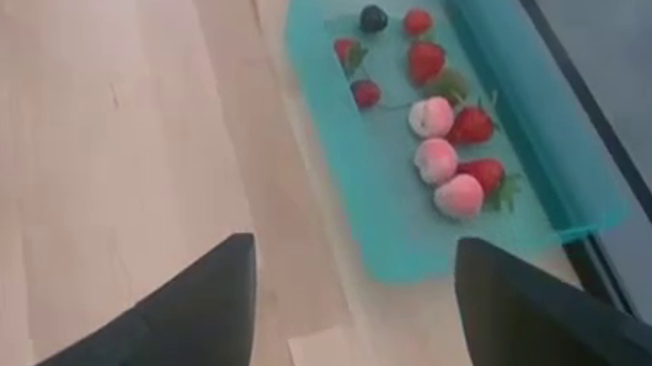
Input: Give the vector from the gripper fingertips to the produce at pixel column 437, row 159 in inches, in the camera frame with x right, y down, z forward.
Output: (3.4, -1.2, 12.5)
